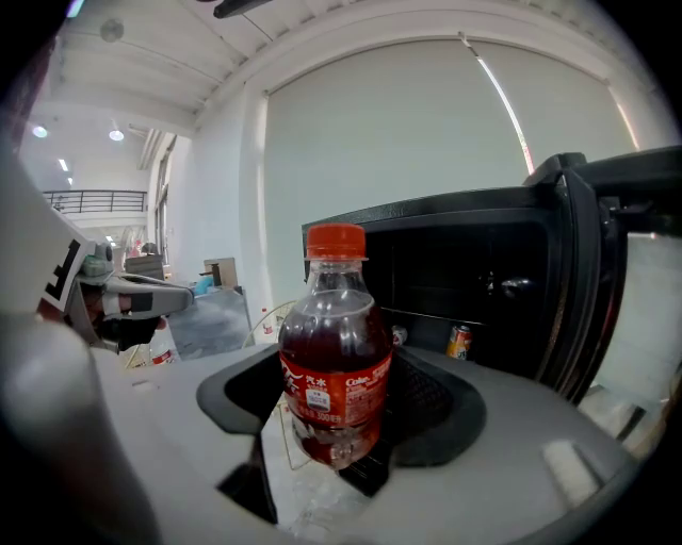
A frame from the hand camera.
Prompt: What's the real length of the cap located at (330, 241), longest dimension?
1. 10.4 inches
2. 2.3 inches
3. 4.8 inches
4. 1.0 inches
Response: 4

Prompt: Tell me which of the can located at (460, 337) and the soda bottle is more distant from the lens.
1. the can
2. the soda bottle
Response: 1

Prompt: Determine the physical width of the cap located at (330, 241).
1. 1.1 inches
2. 0.6 inches
Response: 2

Prompt: What's the length of the vector from the cap located at (330, 241) to the can located at (460, 337)?
1. 76.8 inches
2. 158.2 inches
3. 37.2 inches
4. 18.1 inches
Response: 4

